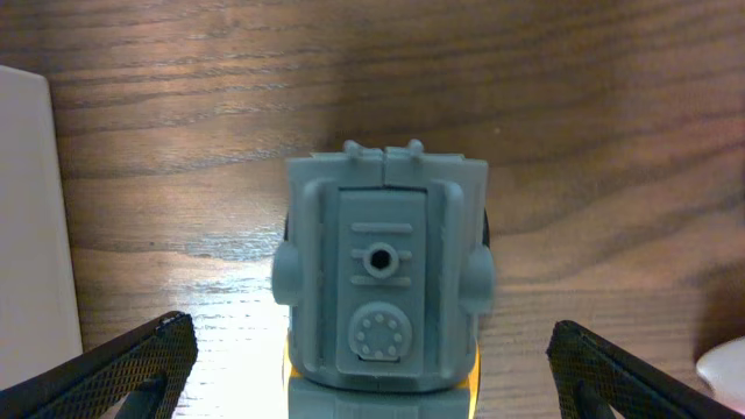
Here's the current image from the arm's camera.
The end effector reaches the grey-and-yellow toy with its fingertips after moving 0.003 metres right, 0.028 metres up and 0.008 metres back.
